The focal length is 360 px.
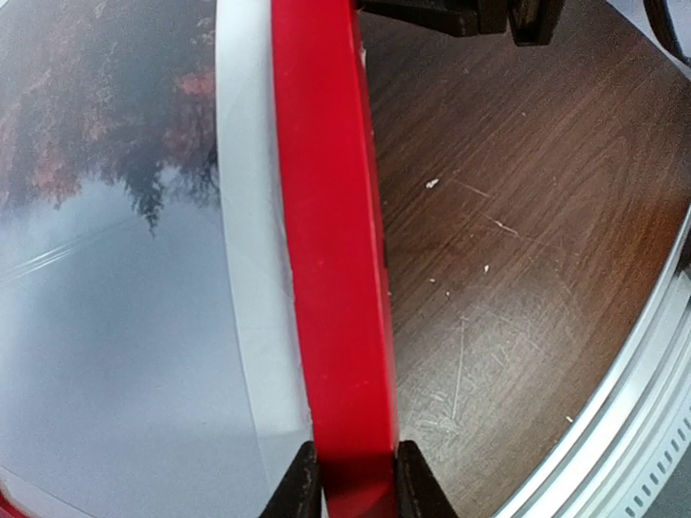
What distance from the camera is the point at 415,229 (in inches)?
8.71

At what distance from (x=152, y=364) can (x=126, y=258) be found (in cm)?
5.8

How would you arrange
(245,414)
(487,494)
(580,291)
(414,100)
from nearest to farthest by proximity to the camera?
1. (245,414)
2. (487,494)
3. (580,291)
4. (414,100)

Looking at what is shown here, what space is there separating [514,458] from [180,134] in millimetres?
276

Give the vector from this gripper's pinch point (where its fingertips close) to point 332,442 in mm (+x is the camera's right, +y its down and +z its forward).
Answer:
(-7, -10, -10)

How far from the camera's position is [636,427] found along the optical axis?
7.85 inches

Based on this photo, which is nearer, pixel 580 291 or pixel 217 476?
pixel 217 476

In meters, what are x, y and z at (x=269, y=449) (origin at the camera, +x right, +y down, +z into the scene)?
(-0.032, 0.068, 0.123)

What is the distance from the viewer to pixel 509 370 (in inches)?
8.18

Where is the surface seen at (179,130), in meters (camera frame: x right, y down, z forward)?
(-0.093, -0.074, 0.168)

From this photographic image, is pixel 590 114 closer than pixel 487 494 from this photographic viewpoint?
No

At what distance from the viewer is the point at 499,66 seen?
0.809 ft

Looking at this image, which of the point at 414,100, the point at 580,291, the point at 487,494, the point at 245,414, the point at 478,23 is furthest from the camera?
the point at 414,100

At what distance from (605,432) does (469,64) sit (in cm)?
29.6

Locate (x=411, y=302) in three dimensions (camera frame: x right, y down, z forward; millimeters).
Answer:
(34, 19, 214)

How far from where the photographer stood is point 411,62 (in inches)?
9.59

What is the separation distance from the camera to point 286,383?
0.12 m

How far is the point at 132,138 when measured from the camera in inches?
6.70

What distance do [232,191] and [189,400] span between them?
0.11 meters

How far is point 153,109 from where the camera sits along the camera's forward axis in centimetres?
16.9

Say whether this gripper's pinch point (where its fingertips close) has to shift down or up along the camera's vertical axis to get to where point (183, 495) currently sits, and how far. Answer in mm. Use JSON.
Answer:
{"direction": "down", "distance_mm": 76}

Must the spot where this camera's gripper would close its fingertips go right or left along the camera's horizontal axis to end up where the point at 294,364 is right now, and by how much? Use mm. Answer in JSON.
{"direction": "left", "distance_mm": 22}

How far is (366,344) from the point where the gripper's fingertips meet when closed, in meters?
0.04

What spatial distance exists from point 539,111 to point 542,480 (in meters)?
0.27

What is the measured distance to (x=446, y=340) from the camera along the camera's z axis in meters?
0.21

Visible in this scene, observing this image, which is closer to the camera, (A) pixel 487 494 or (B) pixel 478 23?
(B) pixel 478 23

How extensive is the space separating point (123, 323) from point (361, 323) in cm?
15.3
